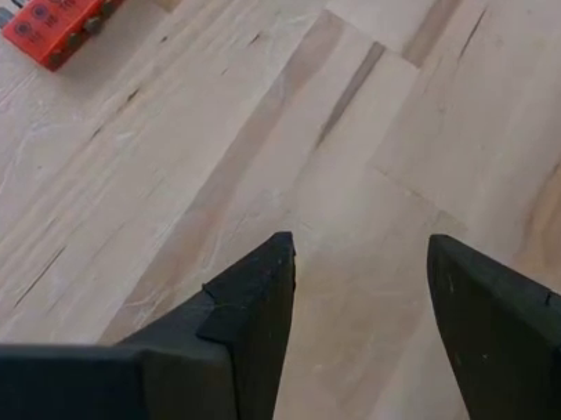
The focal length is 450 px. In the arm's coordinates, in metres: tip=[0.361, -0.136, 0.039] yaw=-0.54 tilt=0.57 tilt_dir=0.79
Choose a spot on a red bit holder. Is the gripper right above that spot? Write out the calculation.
Red bit holder: pixel (62, 14)
Where the gripper would land: (328, 258)
Error right in the picture ≈ -0.089 m
Error up in the picture ≈ 0.077 m
Picture right, in the arm's axes = (cos(yaw), sin(yaw)) = (cos(-0.54), sin(-0.54)) = (0.858, -0.514)
Picture up, in the arm's axes = (-sin(yaw), cos(yaw)) = (0.514, 0.858)
Move = error right · picture right + error up · picture up = -0.089 · (0.858, -0.514) + 0.077 · (0.514, 0.858) = (-0.037, 0.112) m
New position = tip + move = (0.361, -0.136) + (-0.037, 0.112) = (0.324, -0.024) m
Distance to move = √((-0.037)² + 0.112²) = 0.118 m
Lined up (within 0.02 m)? 0.118 ≥ 0.02, so no
